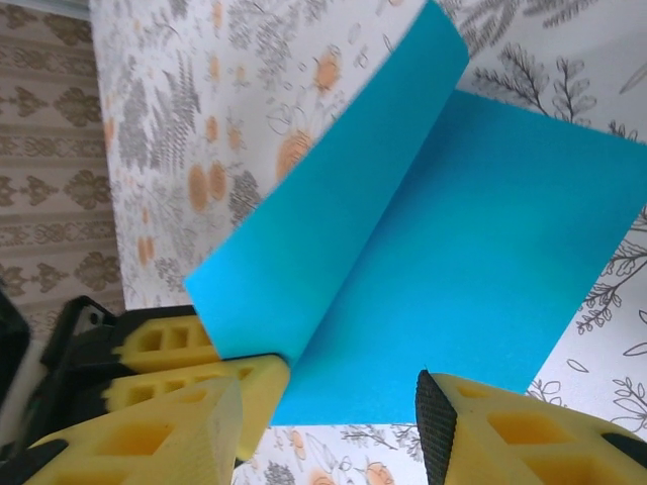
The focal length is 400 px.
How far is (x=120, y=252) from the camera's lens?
1.964ft

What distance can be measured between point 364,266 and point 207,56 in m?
0.228

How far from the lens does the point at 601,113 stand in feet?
0.345

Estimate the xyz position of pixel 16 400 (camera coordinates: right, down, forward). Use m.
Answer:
(-0.119, 0.061, 0.150)

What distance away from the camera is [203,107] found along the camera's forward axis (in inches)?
12.02

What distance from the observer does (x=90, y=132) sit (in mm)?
678

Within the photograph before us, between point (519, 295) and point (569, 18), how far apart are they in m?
0.081

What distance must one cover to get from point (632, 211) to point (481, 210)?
0.040 m

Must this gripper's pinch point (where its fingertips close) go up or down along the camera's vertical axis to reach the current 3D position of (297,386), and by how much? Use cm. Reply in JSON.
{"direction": "down", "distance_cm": 2.6}

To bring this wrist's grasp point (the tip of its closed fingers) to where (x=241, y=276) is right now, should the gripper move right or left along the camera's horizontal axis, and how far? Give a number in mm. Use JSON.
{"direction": "left", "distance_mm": 26}

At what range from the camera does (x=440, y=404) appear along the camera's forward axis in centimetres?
7.8

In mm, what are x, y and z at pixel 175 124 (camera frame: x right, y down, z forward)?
(-137, -107, 357)

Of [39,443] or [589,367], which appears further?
[589,367]

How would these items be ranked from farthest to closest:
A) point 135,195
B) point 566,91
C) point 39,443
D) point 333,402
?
point 135,195 > point 333,402 > point 566,91 > point 39,443

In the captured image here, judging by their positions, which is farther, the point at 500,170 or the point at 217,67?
the point at 217,67

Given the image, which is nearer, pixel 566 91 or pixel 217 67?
pixel 566 91

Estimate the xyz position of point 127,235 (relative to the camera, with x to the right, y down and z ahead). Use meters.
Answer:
(-0.279, -0.009, 0.552)

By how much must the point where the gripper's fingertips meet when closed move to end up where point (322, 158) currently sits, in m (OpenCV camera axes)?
(-0.002, -0.058, 0.014)

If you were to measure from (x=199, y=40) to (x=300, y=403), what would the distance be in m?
0.272

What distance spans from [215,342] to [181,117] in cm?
26.8

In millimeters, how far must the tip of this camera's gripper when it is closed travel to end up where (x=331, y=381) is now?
78

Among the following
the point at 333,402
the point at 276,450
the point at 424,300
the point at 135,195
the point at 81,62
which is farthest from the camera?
the point at 81,62

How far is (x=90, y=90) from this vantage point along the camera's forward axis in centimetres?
68.1

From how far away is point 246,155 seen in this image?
0.855 ft

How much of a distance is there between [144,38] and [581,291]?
0.453 m

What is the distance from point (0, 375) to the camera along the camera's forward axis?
13.8 cm

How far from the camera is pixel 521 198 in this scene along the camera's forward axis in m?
0.122
